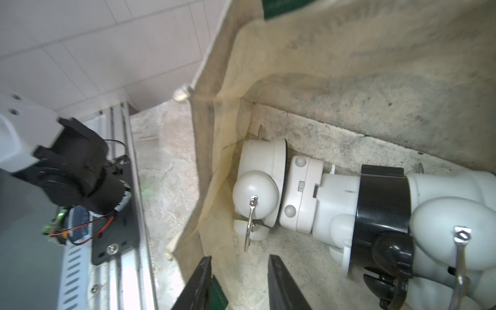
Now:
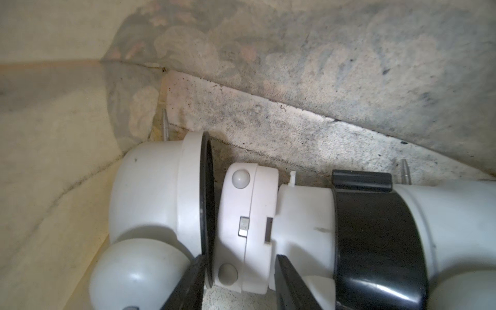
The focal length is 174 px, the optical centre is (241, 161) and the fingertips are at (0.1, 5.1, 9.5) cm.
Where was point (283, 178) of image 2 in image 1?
[326, 169]
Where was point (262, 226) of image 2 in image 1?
[312, 188]
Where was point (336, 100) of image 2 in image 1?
[363, 121]
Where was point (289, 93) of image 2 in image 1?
[331, 117]
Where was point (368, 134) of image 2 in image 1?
[391, 146]
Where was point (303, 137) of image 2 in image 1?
[341, 146]
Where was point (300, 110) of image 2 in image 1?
[339, 128]
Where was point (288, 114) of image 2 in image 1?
[331, 131]
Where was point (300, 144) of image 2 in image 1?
[339, 151]
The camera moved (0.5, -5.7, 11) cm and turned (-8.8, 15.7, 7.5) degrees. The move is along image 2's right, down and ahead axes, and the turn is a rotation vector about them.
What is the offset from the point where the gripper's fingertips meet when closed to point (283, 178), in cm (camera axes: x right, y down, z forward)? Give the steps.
Same point in image 1: (326, 169)
Lens distortion: small
Without the rotation = (326, 169) rotated by (8.8, -15.7, -7.5) degrees = (272, 135)
Shift in y = 135 - 178 = -43 px
Pixels from centre = 135 - 161 = -26 px
Depth = (focal length * move down - pixels from centre * move ahead) / shift = (174 * (-5.7) - (-26) * 11) / (-43) = (-991.8 - (-286)) / (-43) = -705.8 / (-43) = 16.4 cm
Right of the camera ≈ 4.0 cm
Down from the camera ≈ 1.4 cm
From the fingertips = (right, down, depth) - fingertips = (4.0, 1.4, 16.4) - (0.1, 5.1, 9.5) = (3.9, -3.7, 6.9) cm
Would the fingertips close on that exact spot? no
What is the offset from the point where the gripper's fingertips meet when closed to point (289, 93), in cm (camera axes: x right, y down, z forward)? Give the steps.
Same point in image 1: (331, 117)
Lens distortion: small
Without the rotation = (331, 117) rotated by (8.8, -15.7, -7.5) degrees = (272, 85)
Shift in x = 272 - 289 = -17 px
Pixels from centre = 272 - 241 = 31 px
Depth = (focal length * move right - pixels from centre * move ahead) / shift = (174 * 0.5 - 31 * 11) / (-17) = (87 - 341) / (-17) = -254 / (-17) = 14.9 cm
Right of the camera ≈ 4.1 cm
Down from the camera ≈ -5.5 cm
From the fingertips = (right, down, depth) - fingertips = (4.1, -5.5, 14.9) - (0.1, 5.1, 9.5) = (4.0, -10.6, 5.4) cm
Would the fingertips close on that exact spot? no
